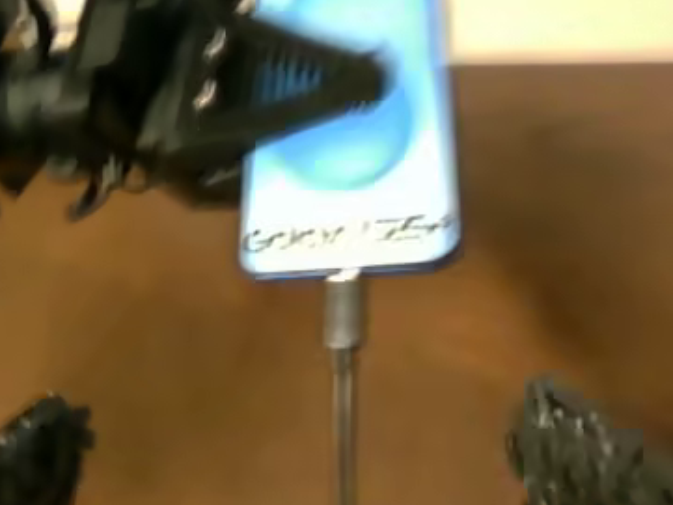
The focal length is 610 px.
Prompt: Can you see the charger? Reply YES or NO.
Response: YES

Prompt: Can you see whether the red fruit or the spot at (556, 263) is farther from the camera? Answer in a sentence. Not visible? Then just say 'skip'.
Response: skip

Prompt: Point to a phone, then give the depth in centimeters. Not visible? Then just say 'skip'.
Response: (353, 122), 21.7 cm

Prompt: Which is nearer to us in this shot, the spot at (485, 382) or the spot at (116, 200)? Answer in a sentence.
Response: That's the spot at (485, 382).

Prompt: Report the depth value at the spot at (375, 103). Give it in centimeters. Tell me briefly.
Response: 21.3 cm, roughly.

